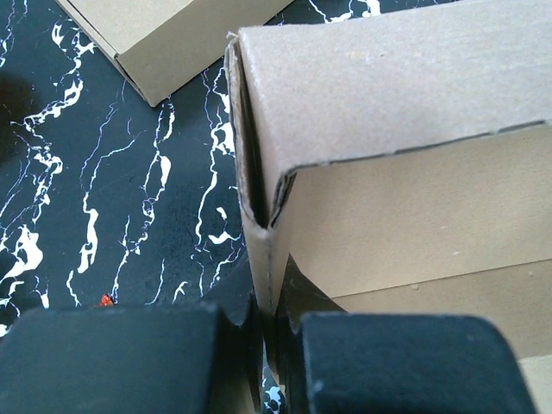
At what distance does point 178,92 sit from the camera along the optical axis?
30.2 cm

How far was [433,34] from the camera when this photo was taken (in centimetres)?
8.2

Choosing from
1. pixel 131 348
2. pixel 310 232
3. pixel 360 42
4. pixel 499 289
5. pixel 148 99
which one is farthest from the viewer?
pixel 148 99

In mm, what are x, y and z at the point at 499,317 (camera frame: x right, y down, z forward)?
(138, 67, 207)

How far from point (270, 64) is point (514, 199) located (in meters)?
0.153

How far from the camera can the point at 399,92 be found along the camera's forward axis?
0.068 metres

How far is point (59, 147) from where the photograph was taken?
11.70 inches

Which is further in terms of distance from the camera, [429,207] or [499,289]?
[499,289]

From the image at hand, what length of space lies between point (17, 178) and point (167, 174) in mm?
137

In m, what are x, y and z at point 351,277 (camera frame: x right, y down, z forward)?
(0.043, 0.039, 0.196)

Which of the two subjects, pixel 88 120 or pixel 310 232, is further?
pixel 88 120

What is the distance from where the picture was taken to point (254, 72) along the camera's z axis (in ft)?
0.253

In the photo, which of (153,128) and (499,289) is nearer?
(499,289)

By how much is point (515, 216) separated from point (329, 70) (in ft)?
0.518

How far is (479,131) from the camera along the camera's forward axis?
6.0 centimetres

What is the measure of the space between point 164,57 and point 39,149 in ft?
0.471

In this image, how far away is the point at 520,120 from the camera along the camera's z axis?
6.1 centimetres

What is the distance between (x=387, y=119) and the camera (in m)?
0.063

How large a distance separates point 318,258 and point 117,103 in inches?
9.60

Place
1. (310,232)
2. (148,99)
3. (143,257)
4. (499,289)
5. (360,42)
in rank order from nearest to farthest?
(360,42)
(310,232)
(499,289)
(143,257)
(148,99)

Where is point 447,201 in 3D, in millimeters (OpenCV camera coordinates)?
(82, -4, 160)

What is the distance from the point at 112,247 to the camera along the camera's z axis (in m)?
0.268

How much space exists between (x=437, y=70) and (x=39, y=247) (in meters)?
0.311
